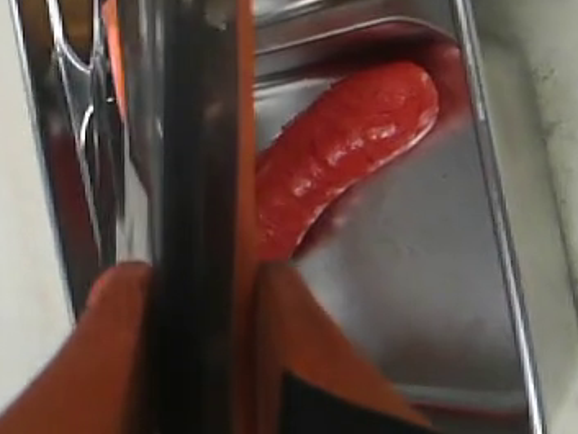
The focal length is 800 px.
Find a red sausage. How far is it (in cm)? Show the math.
Position in the image: (380, 108)
Endpoints: (298, 115), (357, 180)
Size in the image = sqrt((357 - 298)^2 + (180 - 115)^2) = 88 px
Real size ≈ 2.6 cm
Distance from the camera = focal length * real size / size in the image = 800 * 2.6 / 88 = 23.6 cm
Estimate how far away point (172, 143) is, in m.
0.092
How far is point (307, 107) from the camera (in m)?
0.243
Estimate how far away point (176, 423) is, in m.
0.093
